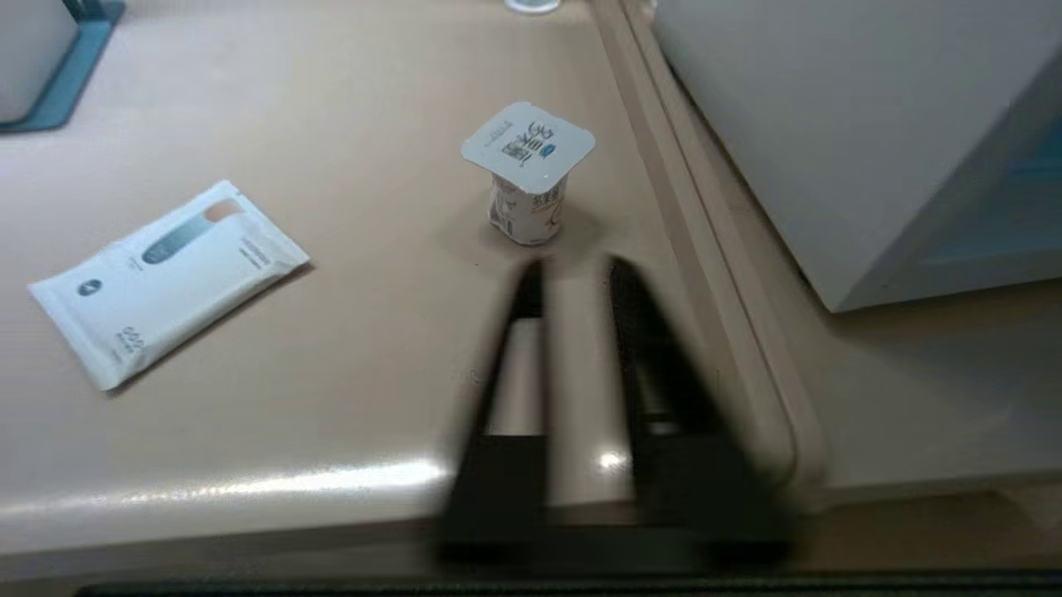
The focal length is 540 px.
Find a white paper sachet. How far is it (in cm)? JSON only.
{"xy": [130, 303], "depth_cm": 30.1}
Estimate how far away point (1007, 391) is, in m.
0.30
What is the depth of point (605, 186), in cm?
38.4
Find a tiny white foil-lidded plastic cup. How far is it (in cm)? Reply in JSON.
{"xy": [528, 146], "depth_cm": 31.2}
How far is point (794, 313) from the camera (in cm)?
32.2
